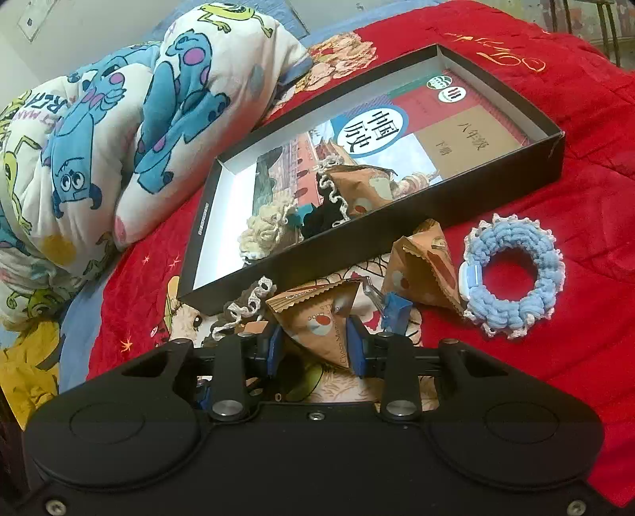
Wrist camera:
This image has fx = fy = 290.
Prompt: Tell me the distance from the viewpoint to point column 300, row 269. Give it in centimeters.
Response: The depth is 21.2 centimeters.

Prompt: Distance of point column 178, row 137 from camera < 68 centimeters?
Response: Yep.

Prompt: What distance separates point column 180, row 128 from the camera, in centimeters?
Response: It's 38.5 centimeters away.

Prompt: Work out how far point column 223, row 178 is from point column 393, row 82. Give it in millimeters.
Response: Somewhere around 247 millimeters.

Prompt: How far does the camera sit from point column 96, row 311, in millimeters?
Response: Looks like 459 millimeters.

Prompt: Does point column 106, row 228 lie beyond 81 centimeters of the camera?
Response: Nope.

